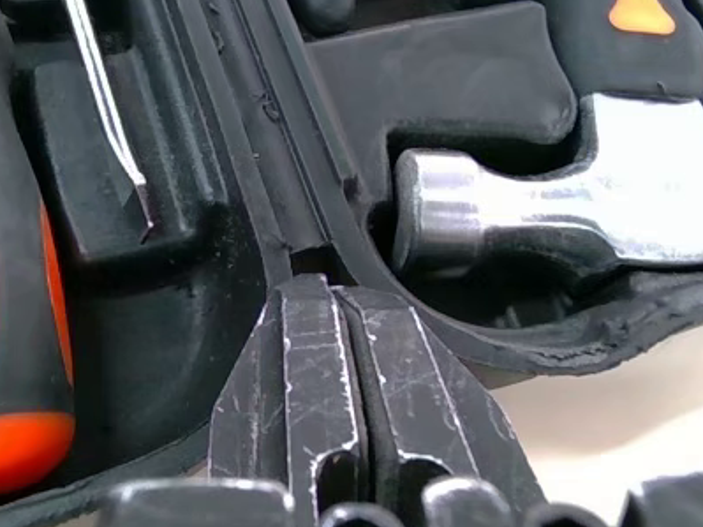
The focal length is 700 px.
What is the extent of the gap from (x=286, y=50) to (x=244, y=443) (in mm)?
85

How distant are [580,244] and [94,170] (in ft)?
0.303

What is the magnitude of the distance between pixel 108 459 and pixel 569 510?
0.287 feet

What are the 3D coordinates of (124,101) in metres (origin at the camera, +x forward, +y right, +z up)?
(0.128, -0.043, 0.031)

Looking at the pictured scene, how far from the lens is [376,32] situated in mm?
139

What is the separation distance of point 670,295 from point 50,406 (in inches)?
4.44

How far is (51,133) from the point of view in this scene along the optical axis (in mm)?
125

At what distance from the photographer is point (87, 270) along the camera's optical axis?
12.1 cm

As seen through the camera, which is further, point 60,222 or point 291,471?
point 60,222

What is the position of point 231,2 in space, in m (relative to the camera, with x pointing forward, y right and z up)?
(0.132, -0.023, 0.050)

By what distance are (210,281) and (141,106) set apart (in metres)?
0.036

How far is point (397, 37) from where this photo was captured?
140 millimetres

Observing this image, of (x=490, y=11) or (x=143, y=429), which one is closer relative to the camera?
(x=143, y=429)

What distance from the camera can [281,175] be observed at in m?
0.119

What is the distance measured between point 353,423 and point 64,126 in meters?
0.091

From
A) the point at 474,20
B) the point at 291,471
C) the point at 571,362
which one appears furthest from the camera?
the point at 474,20

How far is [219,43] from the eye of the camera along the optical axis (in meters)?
0.128

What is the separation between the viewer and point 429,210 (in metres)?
0.126

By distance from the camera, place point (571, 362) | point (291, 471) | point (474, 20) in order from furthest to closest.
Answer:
1. point (474, 20)
2. point (571, 362)
3. point (291, 471)

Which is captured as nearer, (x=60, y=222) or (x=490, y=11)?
(x=60, y=222)

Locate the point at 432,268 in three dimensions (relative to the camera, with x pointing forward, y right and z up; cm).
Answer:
(13.0, 1.5, -0.1)

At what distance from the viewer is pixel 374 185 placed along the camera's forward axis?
0.410 feet

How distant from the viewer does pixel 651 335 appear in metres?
0.123
